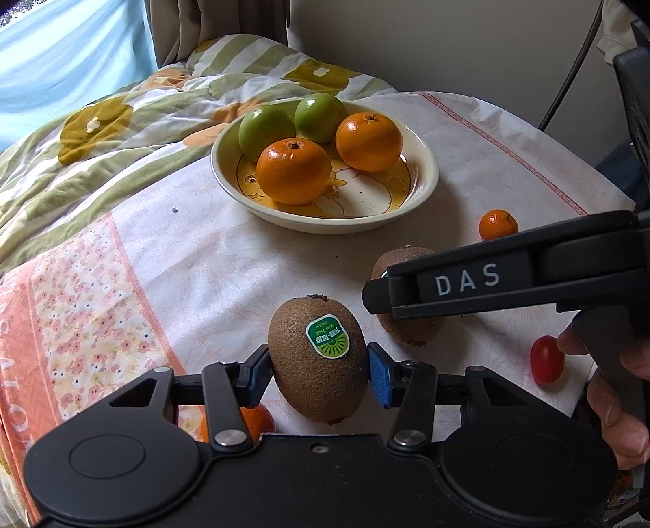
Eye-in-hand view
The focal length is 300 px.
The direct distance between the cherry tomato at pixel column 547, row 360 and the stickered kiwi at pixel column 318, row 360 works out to 6.6 in.
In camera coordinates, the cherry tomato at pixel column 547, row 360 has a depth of 6.5 in.
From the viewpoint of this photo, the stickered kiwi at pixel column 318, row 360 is 4.9 in away.
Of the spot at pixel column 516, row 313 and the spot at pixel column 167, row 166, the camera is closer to the spot at pixel column 516, row 313.
